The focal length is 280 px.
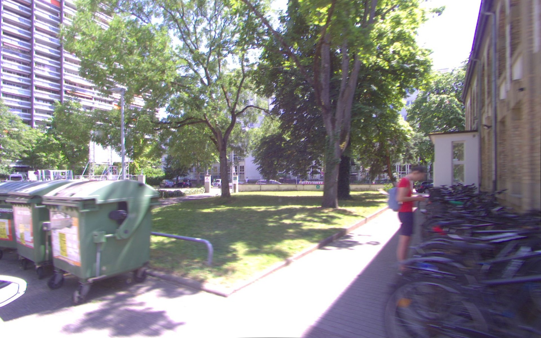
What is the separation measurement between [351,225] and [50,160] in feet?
203

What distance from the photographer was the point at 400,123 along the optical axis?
61.0 feet

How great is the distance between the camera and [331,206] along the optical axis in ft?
36.3

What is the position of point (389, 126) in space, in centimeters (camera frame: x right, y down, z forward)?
(812, -314, 1888)

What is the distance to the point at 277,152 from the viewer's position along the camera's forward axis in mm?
19487

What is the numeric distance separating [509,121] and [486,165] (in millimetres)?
5148

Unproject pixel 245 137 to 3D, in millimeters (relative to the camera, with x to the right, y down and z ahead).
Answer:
(-2093, -2933, 23109)

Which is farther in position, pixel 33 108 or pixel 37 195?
pixel 33 108

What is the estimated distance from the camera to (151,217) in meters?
4.05

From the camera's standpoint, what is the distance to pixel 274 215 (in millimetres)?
9581

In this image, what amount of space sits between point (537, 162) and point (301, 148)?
1238cm

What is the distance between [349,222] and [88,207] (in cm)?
711

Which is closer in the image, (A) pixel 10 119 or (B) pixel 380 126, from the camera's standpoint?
(B) pixel 380 126

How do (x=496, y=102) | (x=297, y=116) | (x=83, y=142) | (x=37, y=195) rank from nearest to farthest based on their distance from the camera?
1. (x=37, y=195)
2. (x=496, y=102)
3. (x=83, y=142)
4. (x=297, y=116)

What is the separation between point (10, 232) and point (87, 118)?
28.9 ft

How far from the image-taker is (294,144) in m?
19.2

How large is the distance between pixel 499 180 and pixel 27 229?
12840 millimetres

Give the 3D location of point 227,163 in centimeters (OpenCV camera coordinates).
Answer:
(-258, -60, 1640)

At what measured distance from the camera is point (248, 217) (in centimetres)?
939

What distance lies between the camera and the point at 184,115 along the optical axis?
55.6ft

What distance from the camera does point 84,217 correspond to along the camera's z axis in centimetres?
334

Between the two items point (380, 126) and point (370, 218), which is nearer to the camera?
point (370, 218)

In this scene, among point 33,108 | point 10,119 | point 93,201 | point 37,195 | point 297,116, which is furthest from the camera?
point 33,108
